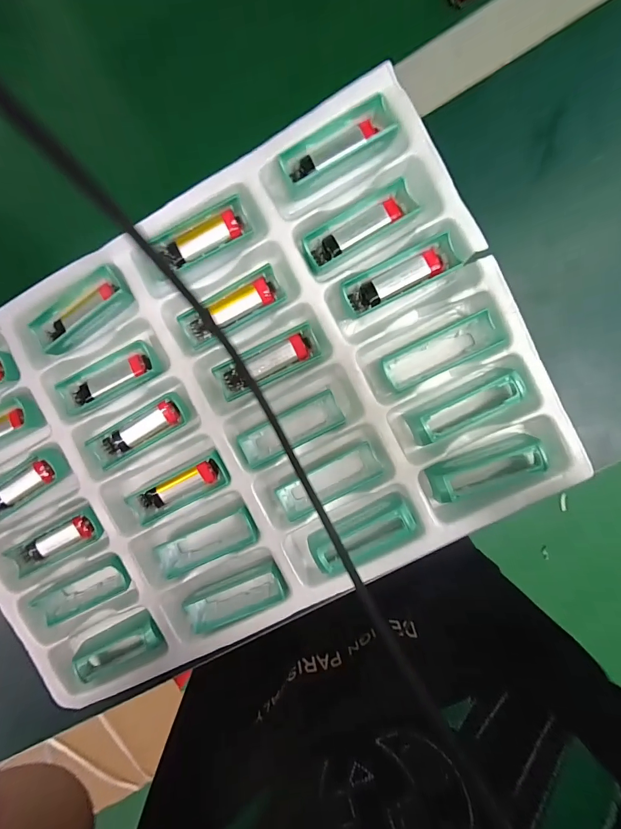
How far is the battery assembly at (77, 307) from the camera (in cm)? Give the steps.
Endpoints: (47, 336), (113, 283)
Real span ~ 6.6 cm
Span in pixels = sqrt((113 - 47)**2 + (336 - 283)**2) = 85 px
Focal length ~ 360 px
Distance from the camera = focal length * real span / span in pixels = 360 * 6.6 / 85 = 28.0 cm
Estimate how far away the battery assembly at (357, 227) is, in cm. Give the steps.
Endpoints: (312, 257), (399, 204)
Real span ~ 7.4 cm
Span in pixels = sqrt((399 - 312)**2 + (257 - 204)**2) = 102 px
Distance from the camera = focal length * real span / span in pixels = 360 * 7.4 / 102 = 26.1 cm
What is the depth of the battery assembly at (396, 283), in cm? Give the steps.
Endpoints: (350, 304), (442, 257)
Real span ~ 7.5 cm
Span in pixels = sqrt((442 - 350)**2 + (304 - 257)**2) = 103 px
Distance from the camera = focal length * real span / span in pixels = 360 * 7.5 / 103 = 26.2 cm
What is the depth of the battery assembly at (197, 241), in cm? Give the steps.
Endpoints: (165, 257), (240, 218)
Real span ~ 6.3 cm
Span in pixels = sqrt((240 - 165)**2 + (257 - 218)**2) = 85 px
Distance from the camera = focal length * real span / span in pixels = 360 * 6.3 / 85 = 26.7 cm
